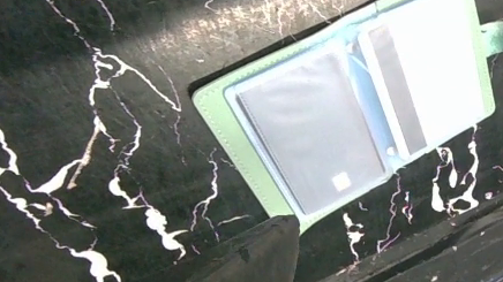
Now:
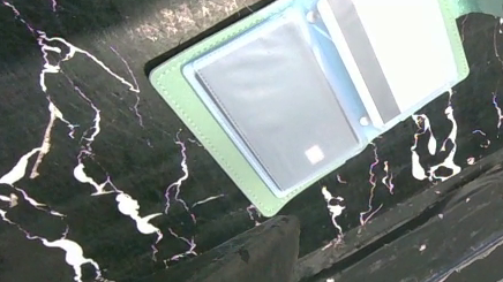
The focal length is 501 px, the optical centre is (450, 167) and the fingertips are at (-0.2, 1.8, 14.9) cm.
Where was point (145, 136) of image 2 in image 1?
[181, 154]
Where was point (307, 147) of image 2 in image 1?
[335, 174]
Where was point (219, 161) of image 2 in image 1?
[249, 182]
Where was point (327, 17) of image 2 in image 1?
[366, 50]
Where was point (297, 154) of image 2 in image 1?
[324, 180]
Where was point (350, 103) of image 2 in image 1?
[380, 133]
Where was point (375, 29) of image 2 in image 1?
[410, 64]
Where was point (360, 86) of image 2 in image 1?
[391, 118]
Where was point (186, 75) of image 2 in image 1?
[227, 97]
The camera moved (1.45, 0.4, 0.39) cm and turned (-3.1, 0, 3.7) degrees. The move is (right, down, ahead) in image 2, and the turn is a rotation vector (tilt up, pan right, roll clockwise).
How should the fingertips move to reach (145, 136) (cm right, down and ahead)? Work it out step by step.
In image 1: (181, 154)
Lens distortion: small
Without the rotation = (181, 154) rotated by (3.1, 0, -3.7) degrees = (179, 144)
Shift in x = 179 - 145 = 34 px
Pixels from centre = 179 - 450 = -271 px
Depth = (focal length · move right - pixels from centre · move ahead) / shift = (501 · 1.45 - (-271) · 0.39) / 34 = (726.45 - (-105.69)) / 34 = 832.14 / 34 = 24.5 cm
Right of the camera ≈ -15.1 cm
Down from the camera ≈ -1.5 cm
Offset = (right, down, depth) - fingertips = (-15.1, -1.5, 24.5) - (-0.2, 1.8, 14.9) = (-14.9, -3.3, 9.6) cm
Between the fingers? no
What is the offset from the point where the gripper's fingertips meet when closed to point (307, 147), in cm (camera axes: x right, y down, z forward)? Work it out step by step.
In image 1: (335, 174)
Lens distortion: small
Without the rotation = (335, 174) rotated by (3.1, 0, -3.7) degrees = (335, 154)
Shift in x = 335 - 307 = 28 px
Pixels from centre = 335 - 450 = -115 px
Depth = (focal length · move right - pixels from centre · move ahead) / shift = (501 · 1.45 - (-115) · 0.39) / 28 = (726.45 - (-44.85)) / 28 = 771.3 / 28 = 27.5 cm
Right of the camera = (x - centre x) · depth / focal length = (307 - 450) · 27.5 / 501 = -7.8 cm
Down from the camera = (y - centre y) · depth / focal length = (147 - 167) · 27.5 / 501 = -1.1 cm
Offset = (right, down, depth) - fingertips = (-7.8, -1.1, 27.5) - (-0.2, 1.8, 14.9) = (-7.6, -2.9, 12.6) cm
Between the fingers? no
